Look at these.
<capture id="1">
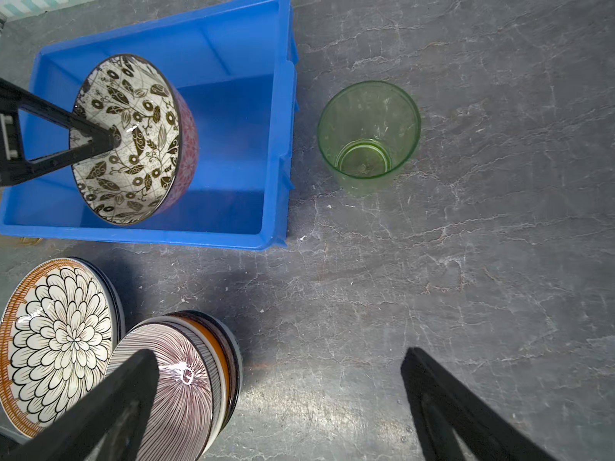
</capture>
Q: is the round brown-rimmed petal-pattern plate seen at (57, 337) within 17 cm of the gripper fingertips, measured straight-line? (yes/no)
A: No
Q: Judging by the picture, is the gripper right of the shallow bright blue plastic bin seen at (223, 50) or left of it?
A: right
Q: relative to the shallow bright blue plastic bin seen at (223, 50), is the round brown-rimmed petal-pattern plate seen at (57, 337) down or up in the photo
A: down
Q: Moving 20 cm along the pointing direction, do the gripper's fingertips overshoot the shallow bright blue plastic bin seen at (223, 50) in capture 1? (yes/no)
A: No
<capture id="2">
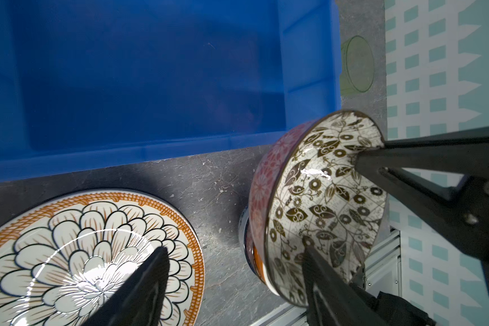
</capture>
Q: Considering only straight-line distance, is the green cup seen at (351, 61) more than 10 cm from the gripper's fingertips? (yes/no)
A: Yes
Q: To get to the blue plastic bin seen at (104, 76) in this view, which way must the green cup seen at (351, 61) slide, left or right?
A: left
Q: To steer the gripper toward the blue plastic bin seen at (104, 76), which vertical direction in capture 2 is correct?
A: up
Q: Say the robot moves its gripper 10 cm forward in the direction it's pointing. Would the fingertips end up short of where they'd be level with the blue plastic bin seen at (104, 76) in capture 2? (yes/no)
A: Yes
